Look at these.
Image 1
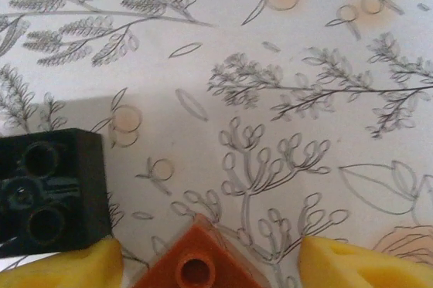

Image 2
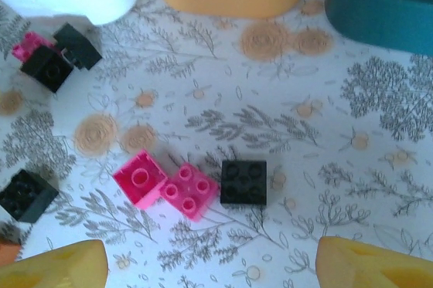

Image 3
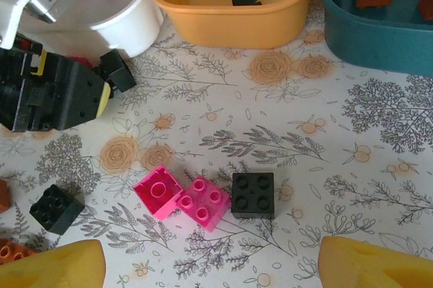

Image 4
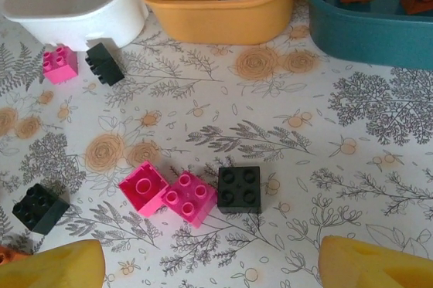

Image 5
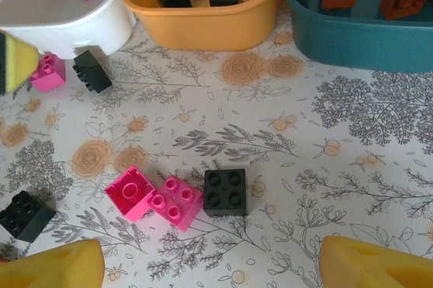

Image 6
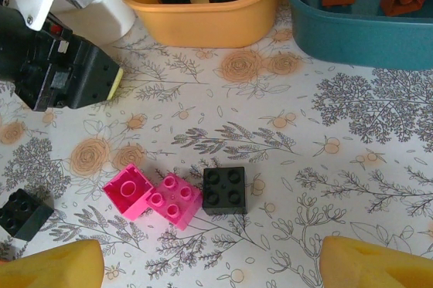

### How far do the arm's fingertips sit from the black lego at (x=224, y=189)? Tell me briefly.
roughly 13.3 cm

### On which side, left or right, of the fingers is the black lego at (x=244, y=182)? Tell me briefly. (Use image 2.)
The answer is right.

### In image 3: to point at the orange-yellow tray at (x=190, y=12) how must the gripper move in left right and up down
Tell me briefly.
Shift it 1.5 cm left and 6.1 cm up.

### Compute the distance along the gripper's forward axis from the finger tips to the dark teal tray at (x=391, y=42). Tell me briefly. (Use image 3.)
The dark teal tray at (x=391, y=42): 16.8 cm.

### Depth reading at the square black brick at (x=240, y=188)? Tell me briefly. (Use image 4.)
Close to 22.4 cm.

